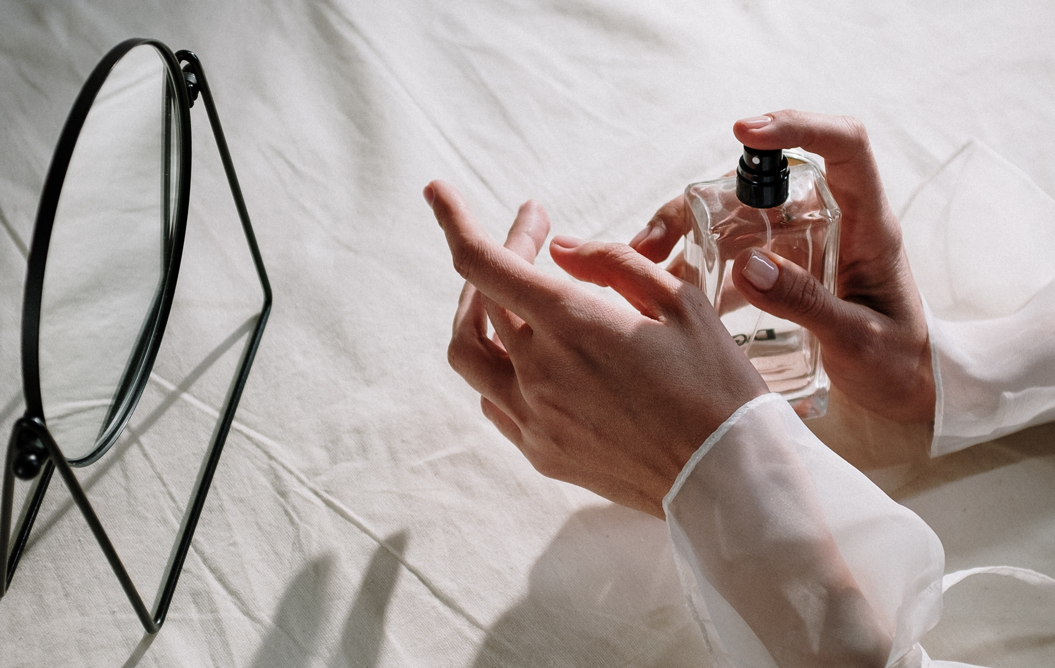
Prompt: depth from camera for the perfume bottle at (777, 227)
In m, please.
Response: 0.427 meters

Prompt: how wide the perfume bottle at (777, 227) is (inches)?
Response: 2.3 inches

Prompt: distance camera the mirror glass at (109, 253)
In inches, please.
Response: 17.0 inches

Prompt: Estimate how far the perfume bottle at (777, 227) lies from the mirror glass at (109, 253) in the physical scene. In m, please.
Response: 0.256 meters

